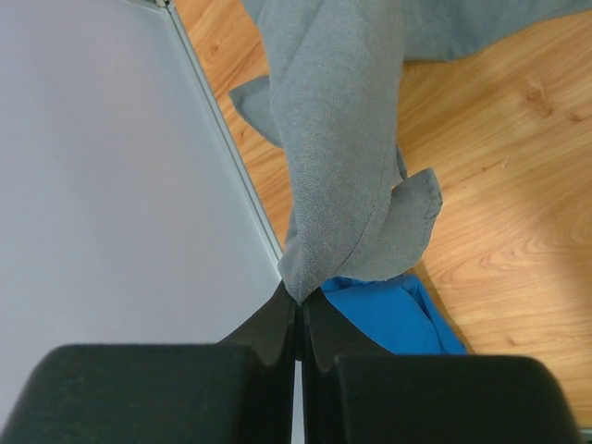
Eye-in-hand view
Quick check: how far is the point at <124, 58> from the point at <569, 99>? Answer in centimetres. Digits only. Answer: 51.4
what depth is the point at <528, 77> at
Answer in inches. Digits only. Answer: 11.8
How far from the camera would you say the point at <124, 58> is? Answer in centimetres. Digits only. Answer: 48.6
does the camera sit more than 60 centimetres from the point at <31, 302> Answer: No
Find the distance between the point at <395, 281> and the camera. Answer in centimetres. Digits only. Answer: 35.6
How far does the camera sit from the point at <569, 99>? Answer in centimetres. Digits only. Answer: 28.7
